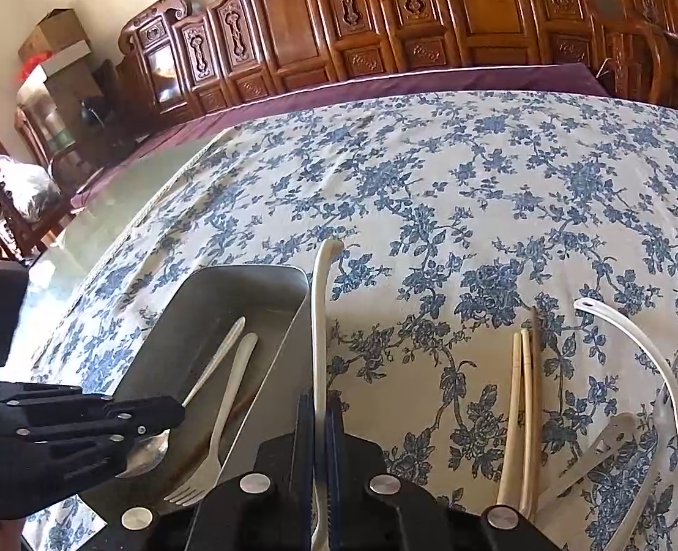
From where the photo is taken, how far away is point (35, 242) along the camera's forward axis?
1.28m

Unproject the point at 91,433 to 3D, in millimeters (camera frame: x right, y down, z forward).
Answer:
(-125, 77, 148)

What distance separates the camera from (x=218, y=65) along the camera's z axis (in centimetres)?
137.8

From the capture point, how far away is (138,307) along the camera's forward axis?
0.39 meters

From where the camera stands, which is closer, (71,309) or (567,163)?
(567,163)

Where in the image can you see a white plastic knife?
(320, 320)

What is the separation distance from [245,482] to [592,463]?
7.65 inches

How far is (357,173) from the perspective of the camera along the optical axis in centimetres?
44.8

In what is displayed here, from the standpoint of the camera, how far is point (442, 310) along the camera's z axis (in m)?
0.27

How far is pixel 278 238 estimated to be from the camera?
0.40 m

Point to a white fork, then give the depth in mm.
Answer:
(213, 442), 232 mm

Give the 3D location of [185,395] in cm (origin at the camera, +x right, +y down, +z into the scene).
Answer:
(-12.4, 9.6, 27.7)

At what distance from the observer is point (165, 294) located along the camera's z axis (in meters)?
0.39

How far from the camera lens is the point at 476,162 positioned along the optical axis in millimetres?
398

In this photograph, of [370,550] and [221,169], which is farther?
[221,169]

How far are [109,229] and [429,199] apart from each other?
570 millimetres

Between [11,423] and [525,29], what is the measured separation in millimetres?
1371

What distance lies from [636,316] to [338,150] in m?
0.42

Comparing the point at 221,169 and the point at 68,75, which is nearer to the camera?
the point at 221,169

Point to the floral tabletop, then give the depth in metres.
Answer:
(443, 198), 0.363 metres
